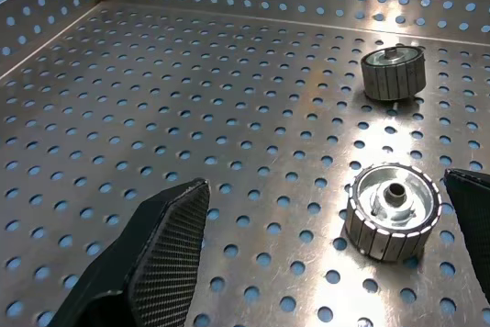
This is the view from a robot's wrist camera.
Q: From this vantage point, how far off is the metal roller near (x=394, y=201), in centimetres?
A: Roughly 16.7 cm.
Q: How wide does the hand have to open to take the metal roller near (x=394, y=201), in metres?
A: Just about 0.041 m.
